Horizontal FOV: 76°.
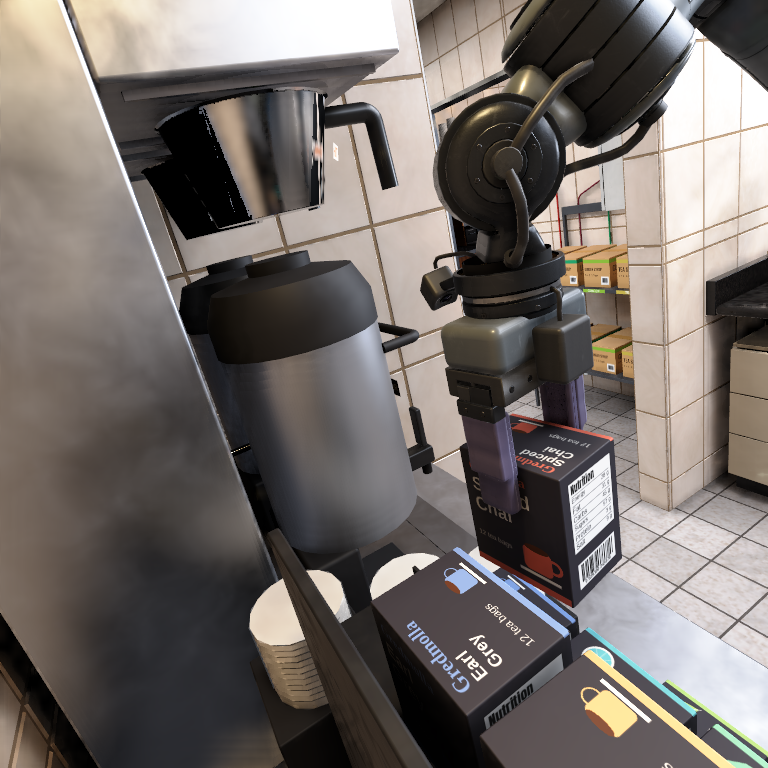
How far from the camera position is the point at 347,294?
56.7 centimetres

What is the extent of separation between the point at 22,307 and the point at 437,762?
0.44 m

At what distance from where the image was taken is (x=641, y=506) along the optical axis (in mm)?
2253

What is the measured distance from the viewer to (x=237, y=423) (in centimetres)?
86.7

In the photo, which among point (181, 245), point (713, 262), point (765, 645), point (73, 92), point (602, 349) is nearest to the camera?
point (73, 92)

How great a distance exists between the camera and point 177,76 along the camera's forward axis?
419mm

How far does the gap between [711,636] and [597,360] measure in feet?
7.89

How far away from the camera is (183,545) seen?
1.639ft

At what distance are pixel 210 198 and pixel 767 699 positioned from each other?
844mm

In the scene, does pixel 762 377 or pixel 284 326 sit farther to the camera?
pixel 762 377

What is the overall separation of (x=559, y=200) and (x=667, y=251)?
156.0cm

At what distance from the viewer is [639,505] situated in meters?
2.26

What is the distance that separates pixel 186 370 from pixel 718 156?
84.47 inches

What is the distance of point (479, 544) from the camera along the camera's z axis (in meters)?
0.41

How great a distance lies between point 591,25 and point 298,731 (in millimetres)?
552

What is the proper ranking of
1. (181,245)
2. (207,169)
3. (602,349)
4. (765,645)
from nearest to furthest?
(207,169), (181,245), (765,645), (602,349)

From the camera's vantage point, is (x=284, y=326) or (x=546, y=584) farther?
(x=284, y=326)

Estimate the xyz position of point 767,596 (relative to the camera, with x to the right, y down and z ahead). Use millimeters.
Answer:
(1319, 731, 1696)

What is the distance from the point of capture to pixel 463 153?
0.26 metres

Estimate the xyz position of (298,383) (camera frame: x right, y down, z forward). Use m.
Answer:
(-0.097, -0.001, 0.561)

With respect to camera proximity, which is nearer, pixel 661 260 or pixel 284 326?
pixel 284 326

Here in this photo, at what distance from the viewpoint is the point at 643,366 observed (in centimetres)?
202.9

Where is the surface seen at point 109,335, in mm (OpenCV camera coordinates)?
(-240, -42, 431)
